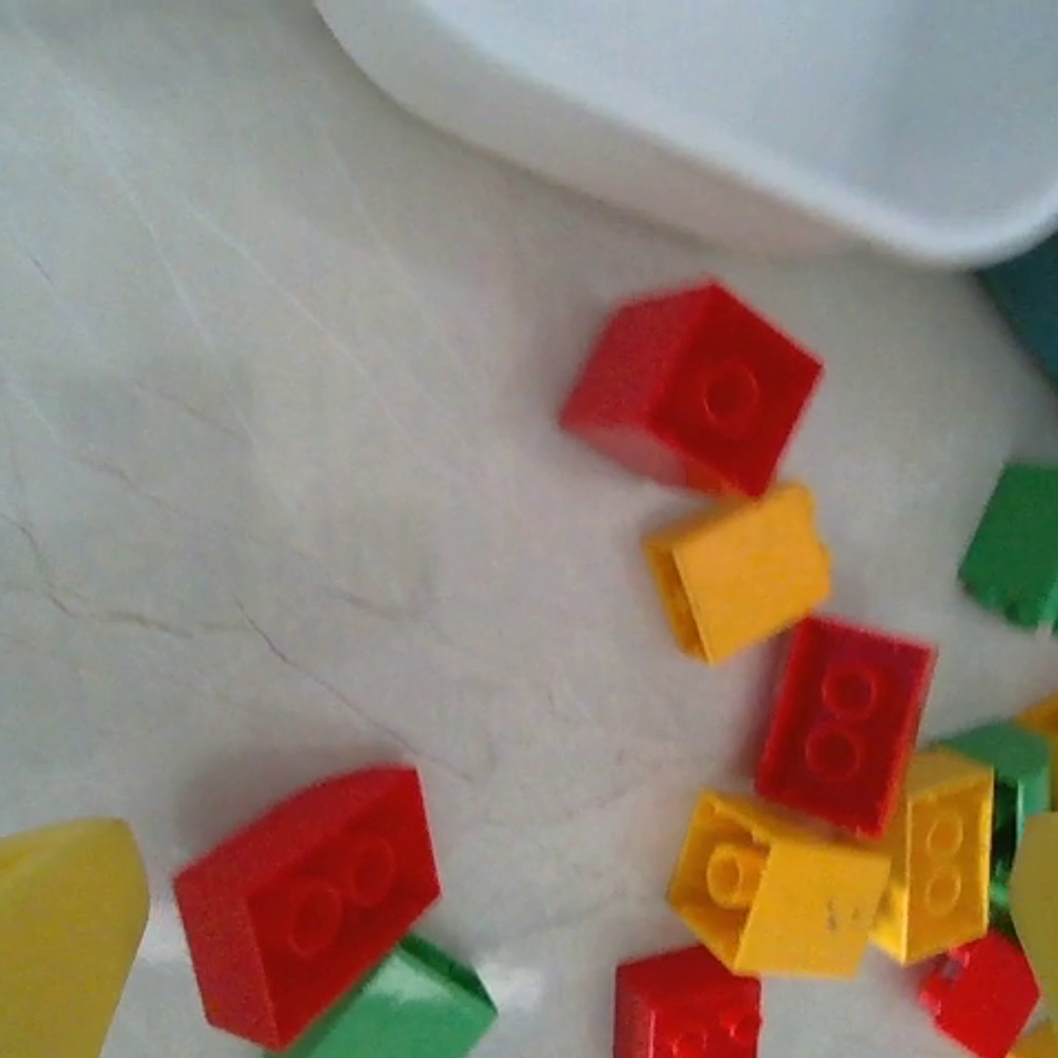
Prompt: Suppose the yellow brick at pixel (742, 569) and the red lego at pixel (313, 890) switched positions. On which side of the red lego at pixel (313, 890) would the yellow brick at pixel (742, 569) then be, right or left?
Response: left

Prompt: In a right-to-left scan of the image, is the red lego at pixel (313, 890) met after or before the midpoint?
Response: after

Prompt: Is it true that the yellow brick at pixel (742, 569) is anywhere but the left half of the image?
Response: yes

